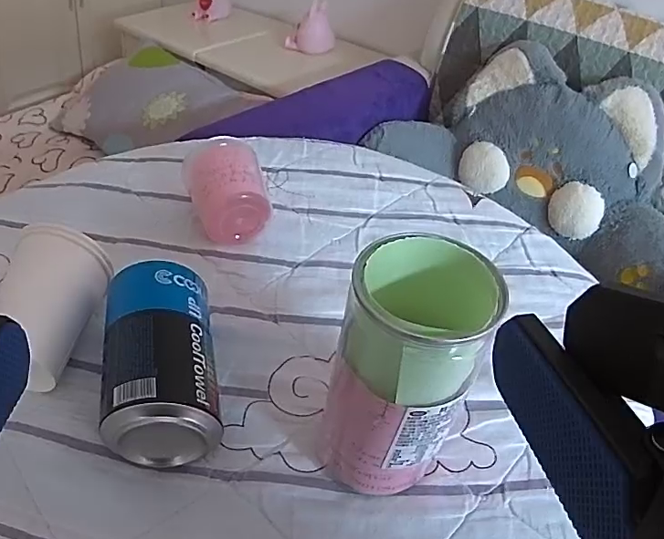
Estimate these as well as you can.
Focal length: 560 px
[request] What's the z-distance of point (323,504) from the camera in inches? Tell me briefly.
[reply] Somewhere near 11 in.
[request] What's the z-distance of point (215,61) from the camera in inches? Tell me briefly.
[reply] Somewhere near 53 in.
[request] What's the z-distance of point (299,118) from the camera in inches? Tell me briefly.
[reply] Somewhere near 36 in.
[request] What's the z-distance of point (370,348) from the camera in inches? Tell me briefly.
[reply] Somewhere near 9 in.
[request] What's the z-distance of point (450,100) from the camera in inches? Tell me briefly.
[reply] Somewhere near 40 in.
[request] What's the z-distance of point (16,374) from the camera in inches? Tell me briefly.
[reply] Somewhere near 4 in.
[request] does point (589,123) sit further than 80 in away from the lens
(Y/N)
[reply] N
